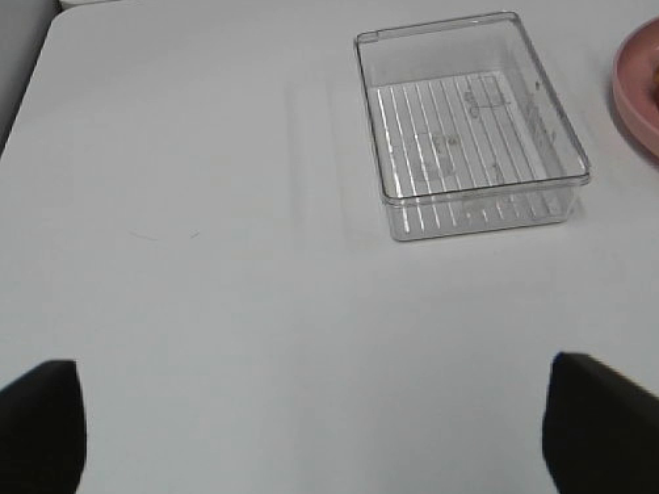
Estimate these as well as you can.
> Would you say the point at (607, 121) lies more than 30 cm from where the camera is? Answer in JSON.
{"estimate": true}
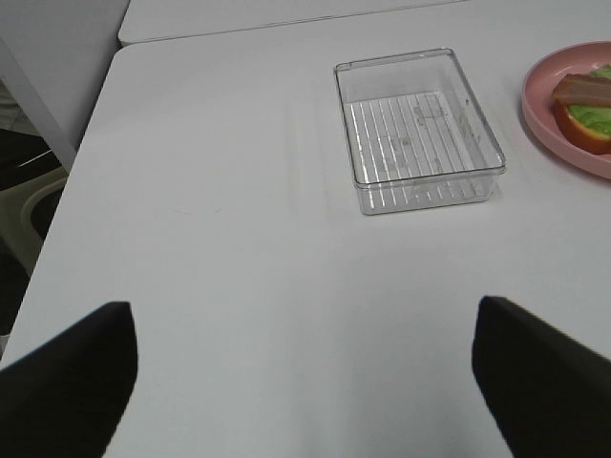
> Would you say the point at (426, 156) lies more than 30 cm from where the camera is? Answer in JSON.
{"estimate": true}
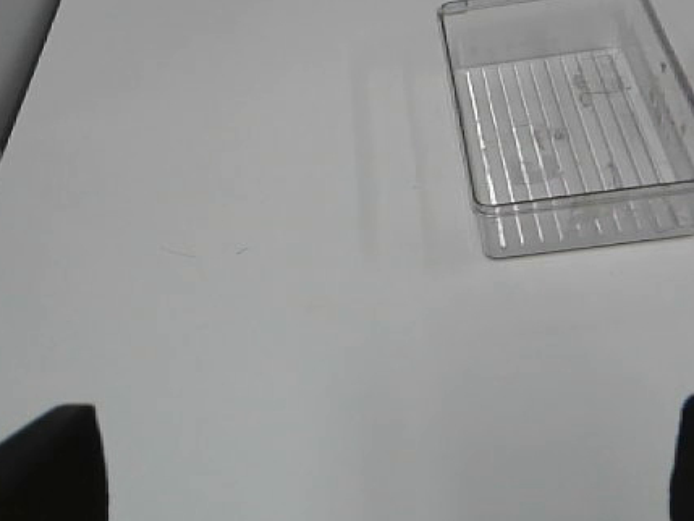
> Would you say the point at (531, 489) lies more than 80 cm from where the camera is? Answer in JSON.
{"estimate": false}
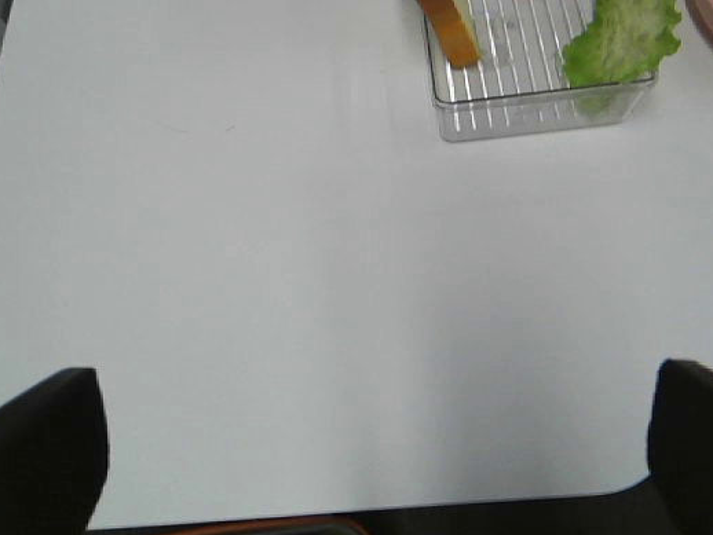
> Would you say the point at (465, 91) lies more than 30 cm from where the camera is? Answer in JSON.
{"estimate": true}
